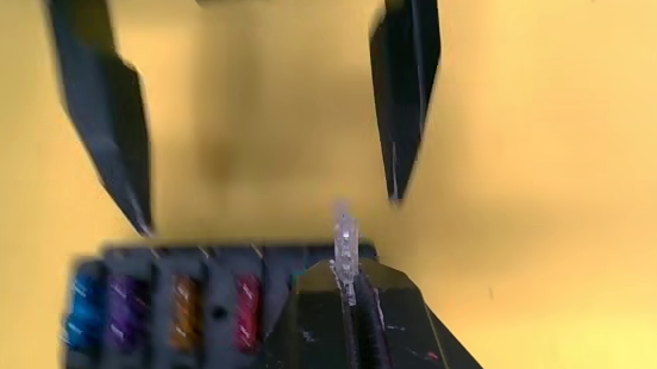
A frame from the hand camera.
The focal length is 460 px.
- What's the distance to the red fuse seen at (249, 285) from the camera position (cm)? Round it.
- The camera is 14 cm from the red fuse seen at (249, 285).
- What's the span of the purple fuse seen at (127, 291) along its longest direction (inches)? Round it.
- 1 in or so.
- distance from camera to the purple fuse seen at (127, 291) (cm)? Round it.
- Around 14 cm.
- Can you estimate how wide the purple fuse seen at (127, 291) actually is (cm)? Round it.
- Looks like 1 cm.
